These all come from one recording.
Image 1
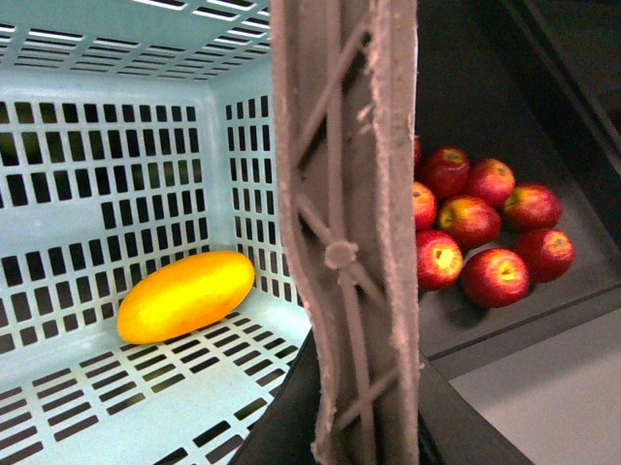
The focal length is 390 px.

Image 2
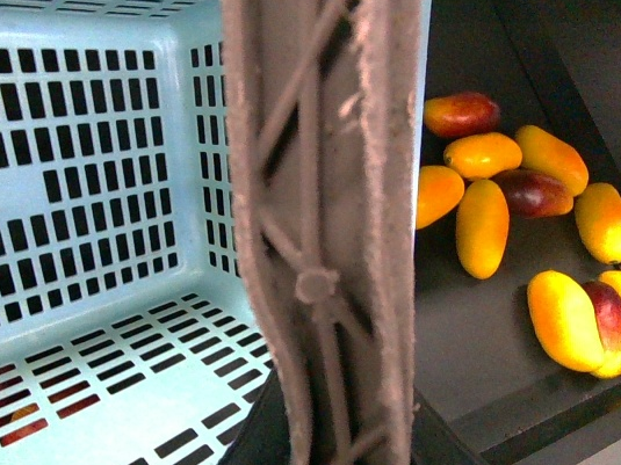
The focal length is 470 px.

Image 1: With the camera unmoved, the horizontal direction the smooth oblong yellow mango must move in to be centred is right.
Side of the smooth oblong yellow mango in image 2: right.
